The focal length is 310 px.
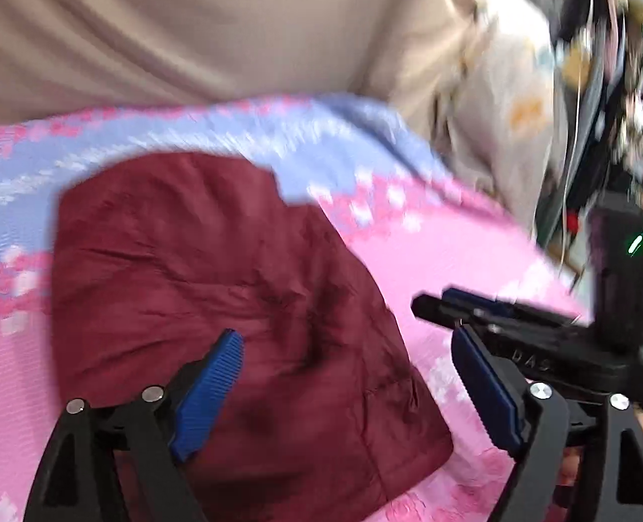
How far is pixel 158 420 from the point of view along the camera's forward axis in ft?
0.193

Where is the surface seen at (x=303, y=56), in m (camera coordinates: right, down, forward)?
(-0.046, -0.422, 0.531)

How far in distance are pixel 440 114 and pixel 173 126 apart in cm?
60.6

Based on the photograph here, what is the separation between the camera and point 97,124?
0.401 m

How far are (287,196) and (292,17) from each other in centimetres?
36.0

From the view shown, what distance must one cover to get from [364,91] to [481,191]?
14.16 inches

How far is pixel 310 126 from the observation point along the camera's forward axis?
1.892 ft

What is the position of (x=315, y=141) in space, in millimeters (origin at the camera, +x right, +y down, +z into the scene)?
(-13, -224, 550)

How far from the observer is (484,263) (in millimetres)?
449

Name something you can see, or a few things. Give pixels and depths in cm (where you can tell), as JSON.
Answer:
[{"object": "maroon puffer jacket", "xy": [226, 320]}, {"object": "floral bedspread", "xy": [446, 250], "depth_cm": 44.3}]

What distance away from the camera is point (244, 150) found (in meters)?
0.484

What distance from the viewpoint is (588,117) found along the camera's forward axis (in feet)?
1.659

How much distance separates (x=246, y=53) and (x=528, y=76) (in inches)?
23.94

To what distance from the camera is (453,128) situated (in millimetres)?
641

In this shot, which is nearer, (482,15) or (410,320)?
(410,320)

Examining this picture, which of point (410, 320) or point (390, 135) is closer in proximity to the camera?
point (410, 320)

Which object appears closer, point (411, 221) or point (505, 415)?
point (505, 415)

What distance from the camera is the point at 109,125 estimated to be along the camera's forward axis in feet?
1.341
